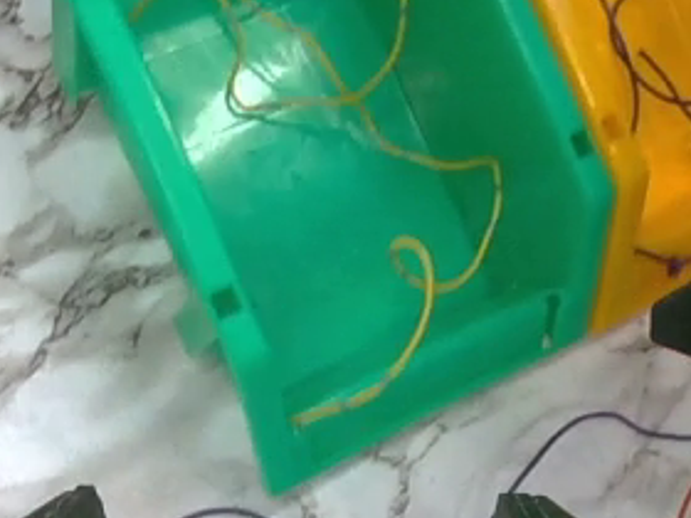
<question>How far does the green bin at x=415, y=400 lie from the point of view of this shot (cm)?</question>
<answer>29.7 centimetres</answer>
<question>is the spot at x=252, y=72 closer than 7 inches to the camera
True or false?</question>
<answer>false</answer>
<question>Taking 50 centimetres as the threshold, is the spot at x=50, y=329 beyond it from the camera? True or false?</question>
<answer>false</answer>
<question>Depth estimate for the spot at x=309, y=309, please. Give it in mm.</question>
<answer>333 millimetres</answer>
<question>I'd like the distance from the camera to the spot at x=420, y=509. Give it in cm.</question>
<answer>32.0 centimetres</answer>
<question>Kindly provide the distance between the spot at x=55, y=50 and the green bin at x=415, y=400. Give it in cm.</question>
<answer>16.1 centimetres</answer>
